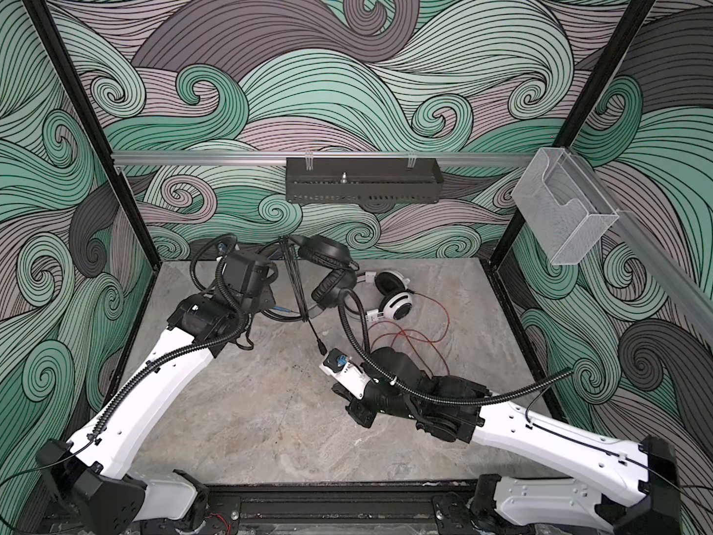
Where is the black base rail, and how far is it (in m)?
(456, 503), 0.762 m
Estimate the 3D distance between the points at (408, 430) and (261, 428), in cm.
35.8
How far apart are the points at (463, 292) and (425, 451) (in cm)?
55.0
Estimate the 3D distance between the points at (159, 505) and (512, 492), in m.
0.580
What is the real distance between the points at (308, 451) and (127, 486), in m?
0.497
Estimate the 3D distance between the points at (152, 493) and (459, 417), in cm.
44.4
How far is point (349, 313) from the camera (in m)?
1.082
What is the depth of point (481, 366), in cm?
99.0
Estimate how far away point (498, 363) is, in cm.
99.8
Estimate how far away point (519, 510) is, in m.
0.590
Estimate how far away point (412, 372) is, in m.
0.528
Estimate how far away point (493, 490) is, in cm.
64.7
